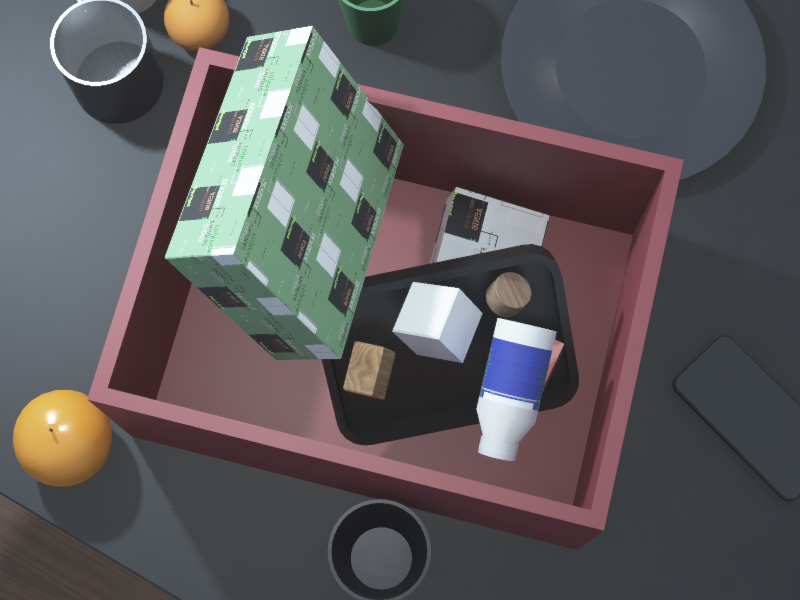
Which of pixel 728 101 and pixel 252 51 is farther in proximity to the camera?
pixel 728 101

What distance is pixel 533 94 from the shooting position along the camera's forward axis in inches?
50.28

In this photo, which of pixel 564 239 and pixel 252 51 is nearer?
pixel 252 51

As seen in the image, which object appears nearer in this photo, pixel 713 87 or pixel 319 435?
pixel 319 435

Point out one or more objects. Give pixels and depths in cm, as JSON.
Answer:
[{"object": "cube", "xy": [437, 321], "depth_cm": 106.8}, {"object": "phone", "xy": [746, 412], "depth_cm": 120.2}]

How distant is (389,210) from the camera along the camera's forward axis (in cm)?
125.9

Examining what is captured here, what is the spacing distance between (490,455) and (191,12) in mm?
501

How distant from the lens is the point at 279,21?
1313mm

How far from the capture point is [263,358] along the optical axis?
1224mm

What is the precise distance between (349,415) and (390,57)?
0.356 metres

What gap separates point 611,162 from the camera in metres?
1.102

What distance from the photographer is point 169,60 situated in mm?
1303

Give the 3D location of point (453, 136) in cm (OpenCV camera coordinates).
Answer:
(4.4, -13.4, 113.3)

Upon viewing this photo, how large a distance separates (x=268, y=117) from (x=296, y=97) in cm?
2.8

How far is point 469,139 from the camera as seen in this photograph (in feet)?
3.710

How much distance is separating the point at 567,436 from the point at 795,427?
0.649 ft

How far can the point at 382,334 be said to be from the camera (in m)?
1.140

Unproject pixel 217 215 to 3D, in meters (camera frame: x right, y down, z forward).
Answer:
(-0.130, -0.060, 0.981)
